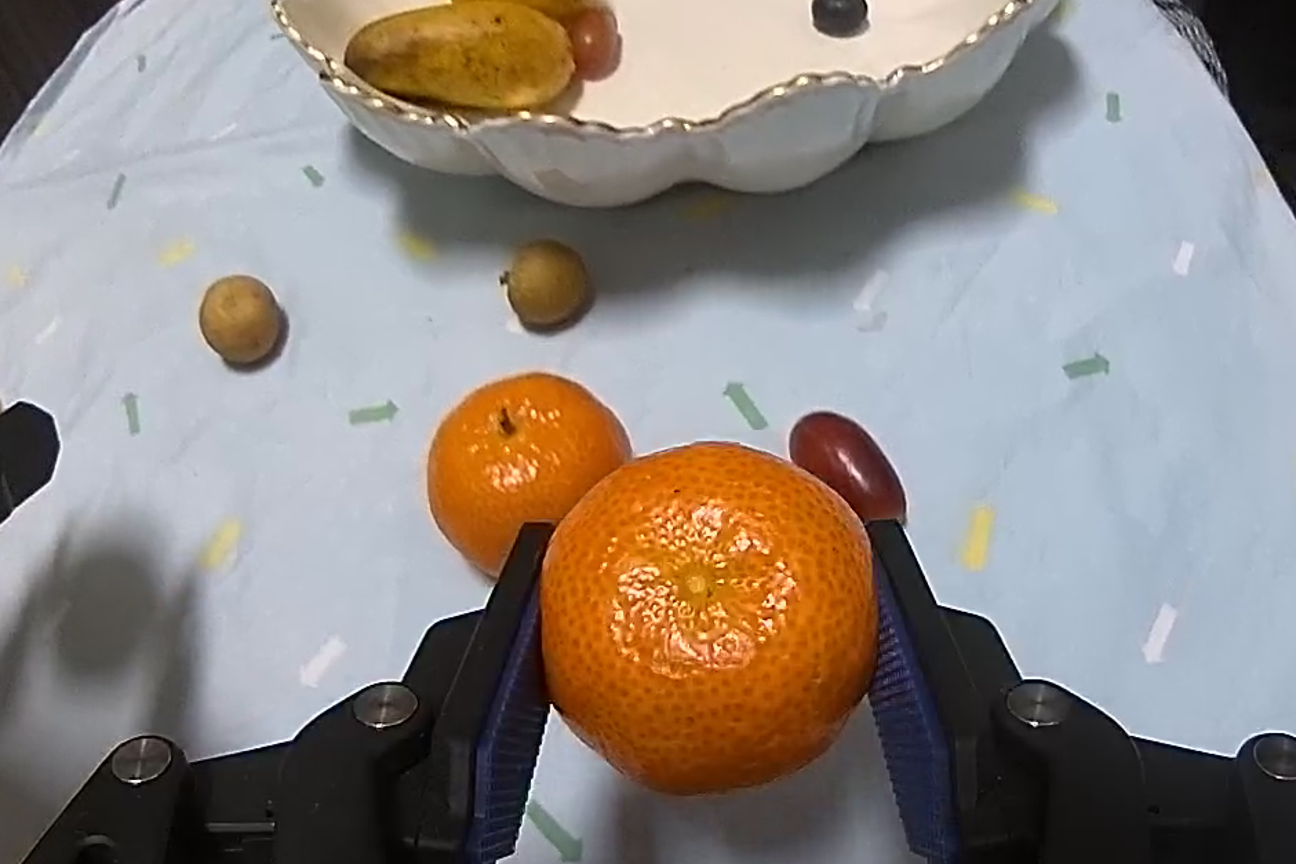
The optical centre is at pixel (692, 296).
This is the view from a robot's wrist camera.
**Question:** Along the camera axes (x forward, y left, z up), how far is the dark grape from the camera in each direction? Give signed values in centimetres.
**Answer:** (29.4, -4.7, 11.4)

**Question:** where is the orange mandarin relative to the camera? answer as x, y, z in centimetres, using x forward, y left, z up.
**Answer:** (8.9, 0.0, -3.2)

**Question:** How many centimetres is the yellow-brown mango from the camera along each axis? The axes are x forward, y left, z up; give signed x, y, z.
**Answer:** (25.1, 7.7, 8.4)

